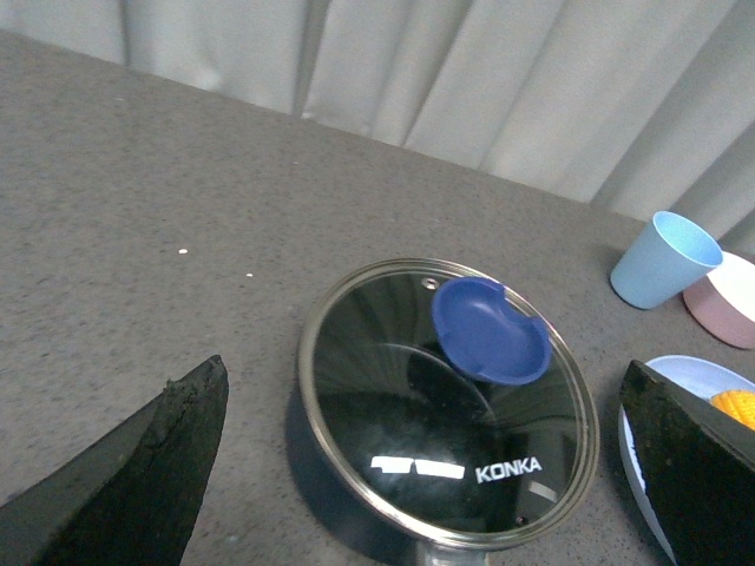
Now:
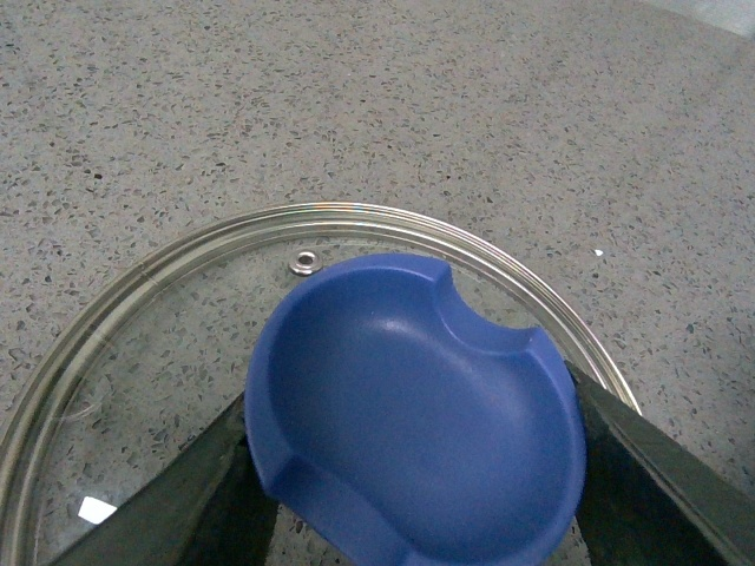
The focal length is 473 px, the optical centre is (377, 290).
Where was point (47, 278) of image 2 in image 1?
out of view
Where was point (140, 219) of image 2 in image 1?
out of view
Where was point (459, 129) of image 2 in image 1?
[176, 215]
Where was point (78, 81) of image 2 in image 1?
out of view
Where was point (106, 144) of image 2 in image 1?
out of view
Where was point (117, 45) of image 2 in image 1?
out of view
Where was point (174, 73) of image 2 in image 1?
out of view
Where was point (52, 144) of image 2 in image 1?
out of view
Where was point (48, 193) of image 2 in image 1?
out of view
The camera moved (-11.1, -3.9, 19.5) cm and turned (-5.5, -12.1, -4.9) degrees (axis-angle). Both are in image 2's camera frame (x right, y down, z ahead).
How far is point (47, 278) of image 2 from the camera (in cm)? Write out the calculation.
Match in image 1: out of view, so can't triangulate
Estimated depth ≈ 13.6 cm
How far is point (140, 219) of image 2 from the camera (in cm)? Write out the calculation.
Match in image 1: out of view, so can't triangulate
Estimated depth ≈ 15.3 cm
